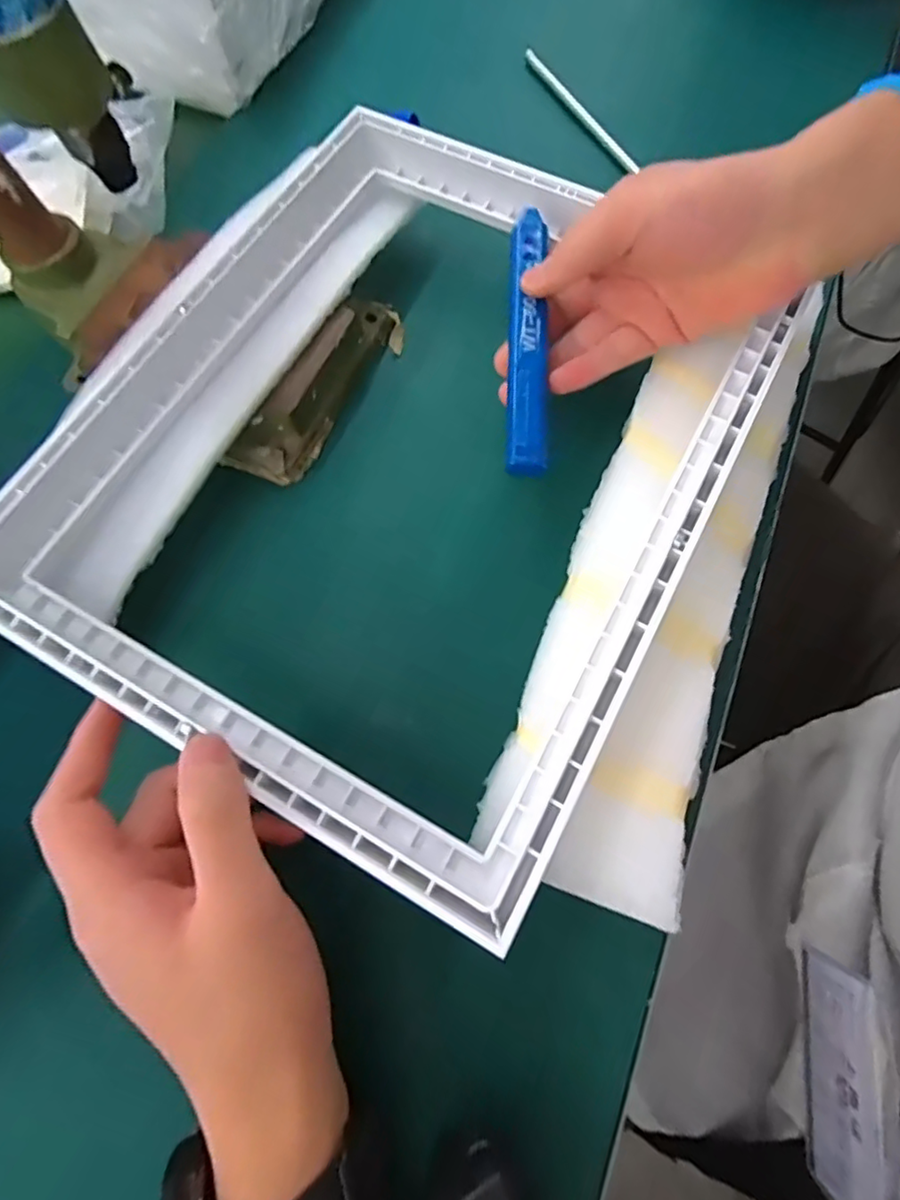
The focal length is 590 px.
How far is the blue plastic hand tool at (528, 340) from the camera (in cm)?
29.1
